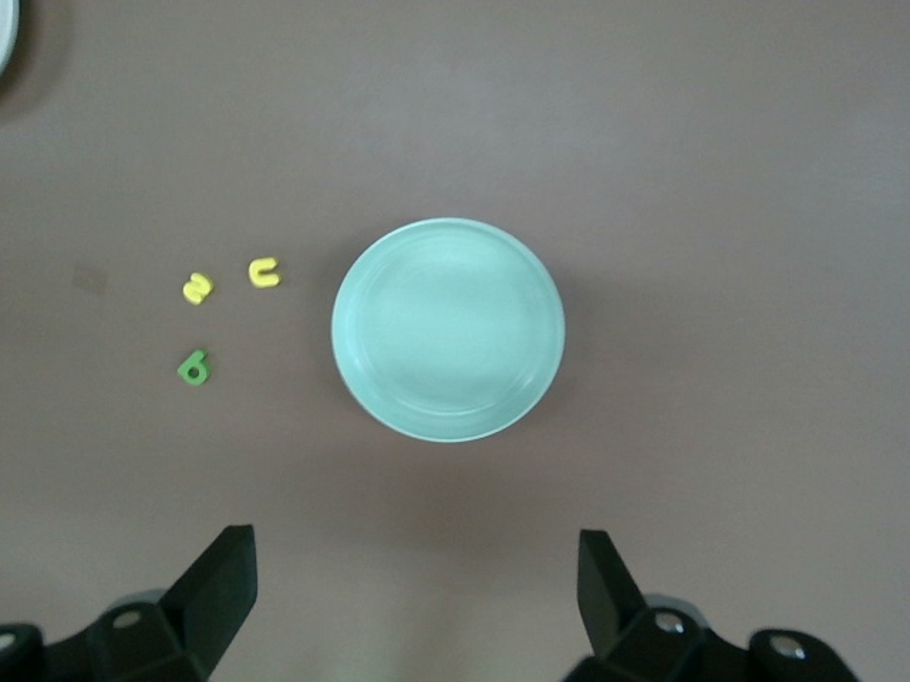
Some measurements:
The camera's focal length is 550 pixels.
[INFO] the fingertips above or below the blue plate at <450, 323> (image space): below
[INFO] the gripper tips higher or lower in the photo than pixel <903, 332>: lower
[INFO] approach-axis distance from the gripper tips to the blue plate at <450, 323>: 13.0 in
